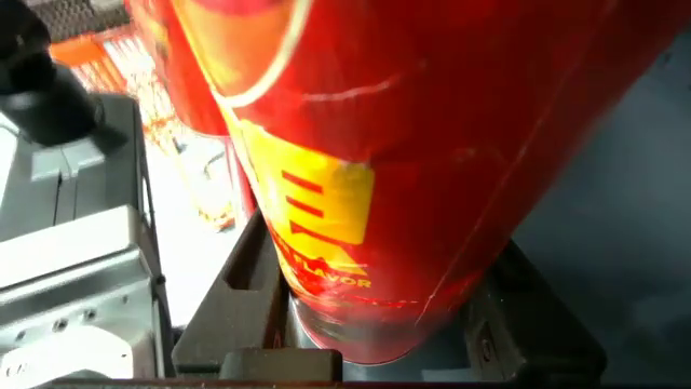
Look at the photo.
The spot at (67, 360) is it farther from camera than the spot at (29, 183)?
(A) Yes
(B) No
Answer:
B
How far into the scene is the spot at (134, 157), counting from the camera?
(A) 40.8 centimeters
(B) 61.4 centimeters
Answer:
A
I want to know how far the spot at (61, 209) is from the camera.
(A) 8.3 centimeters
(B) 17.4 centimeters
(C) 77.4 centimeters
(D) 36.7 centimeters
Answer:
D
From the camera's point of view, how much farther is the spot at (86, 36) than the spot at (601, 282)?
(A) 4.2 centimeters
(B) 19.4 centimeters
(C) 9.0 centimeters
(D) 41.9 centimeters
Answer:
D
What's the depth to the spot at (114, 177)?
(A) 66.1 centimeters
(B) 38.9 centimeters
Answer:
B
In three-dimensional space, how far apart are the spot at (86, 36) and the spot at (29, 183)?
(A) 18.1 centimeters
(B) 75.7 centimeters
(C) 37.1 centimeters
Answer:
C
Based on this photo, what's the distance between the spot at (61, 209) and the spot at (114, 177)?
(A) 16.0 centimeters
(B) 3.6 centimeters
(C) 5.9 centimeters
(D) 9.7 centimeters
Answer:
C
